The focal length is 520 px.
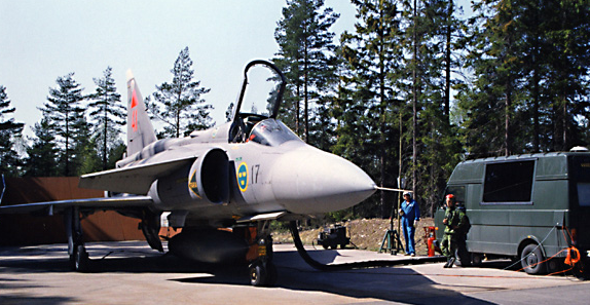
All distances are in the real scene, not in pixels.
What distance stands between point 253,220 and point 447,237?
15.9 ft

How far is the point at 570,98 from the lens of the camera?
29.7 m

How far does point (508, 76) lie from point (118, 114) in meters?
42.9

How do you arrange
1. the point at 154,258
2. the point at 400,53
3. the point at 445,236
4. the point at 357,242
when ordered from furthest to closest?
the point at 400,53
the point at 357,242
the point at 154,258
the point at 445,236

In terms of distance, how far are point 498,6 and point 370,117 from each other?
11.2 meters

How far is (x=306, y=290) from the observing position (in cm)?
896

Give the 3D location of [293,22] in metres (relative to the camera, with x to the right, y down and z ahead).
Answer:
(-0.11, -9.00, 35.95)

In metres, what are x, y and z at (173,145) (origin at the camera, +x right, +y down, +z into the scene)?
(-2.86, -0.17, 12.20)

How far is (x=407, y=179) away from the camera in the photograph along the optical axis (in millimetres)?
33529

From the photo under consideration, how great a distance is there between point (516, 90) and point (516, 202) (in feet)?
65.7

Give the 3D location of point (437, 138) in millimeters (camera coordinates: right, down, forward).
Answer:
(8784, -892, 32549)

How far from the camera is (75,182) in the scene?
80.5ft

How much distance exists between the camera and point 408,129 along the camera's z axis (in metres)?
31.7

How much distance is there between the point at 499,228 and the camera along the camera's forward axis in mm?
11348

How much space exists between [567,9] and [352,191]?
1027 inches

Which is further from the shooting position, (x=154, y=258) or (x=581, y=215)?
(x=154, y=258)

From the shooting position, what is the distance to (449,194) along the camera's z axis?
12.2 m

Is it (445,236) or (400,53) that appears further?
(400,53)

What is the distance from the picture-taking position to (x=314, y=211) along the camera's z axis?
759 cm

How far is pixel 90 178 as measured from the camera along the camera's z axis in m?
11.9

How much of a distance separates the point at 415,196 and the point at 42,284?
81.4 ft

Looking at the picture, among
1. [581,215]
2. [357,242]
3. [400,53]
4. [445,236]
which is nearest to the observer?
[581,215]

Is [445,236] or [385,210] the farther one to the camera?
[385,210]
